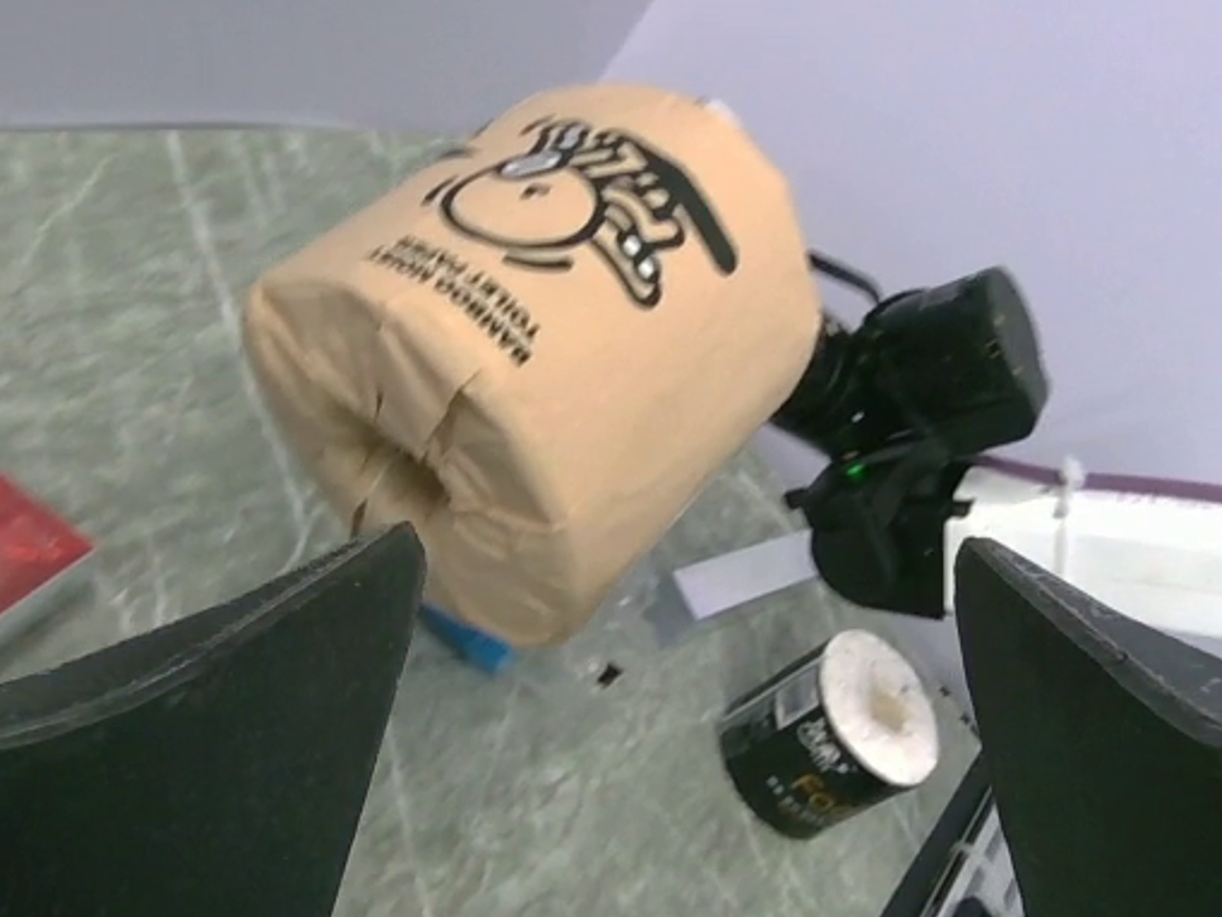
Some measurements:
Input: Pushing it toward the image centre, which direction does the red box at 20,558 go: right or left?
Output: Right.
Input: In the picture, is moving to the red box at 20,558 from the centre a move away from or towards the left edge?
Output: Towards.
